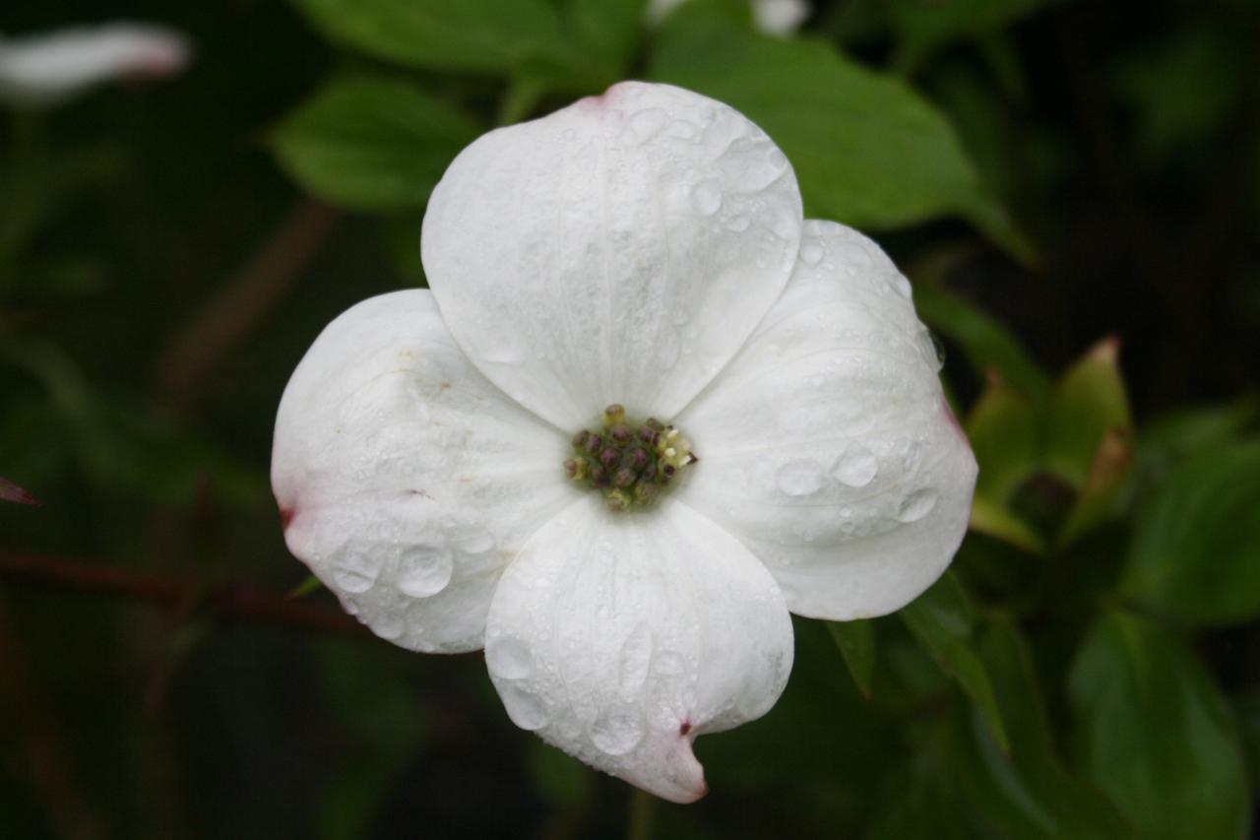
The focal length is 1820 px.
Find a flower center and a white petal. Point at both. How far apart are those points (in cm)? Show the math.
Flower center: at (629, 459), depth ≈ 20.7 cm
White petal: at (837, 440), depth ≈ 19.7 cm
Offset across the image ≈ 2.3 cm
Depth offset = 20.7 - 19.7 = 1.0 cm
Straight-line distance = √(offset across the image² + depth offset²) = √(2.3² + 1.0²) = 2.5 cm
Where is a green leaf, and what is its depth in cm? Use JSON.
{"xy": [370, 143], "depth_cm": 26.4}
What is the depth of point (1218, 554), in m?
0.26
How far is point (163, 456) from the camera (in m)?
0.33
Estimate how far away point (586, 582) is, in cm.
19.7
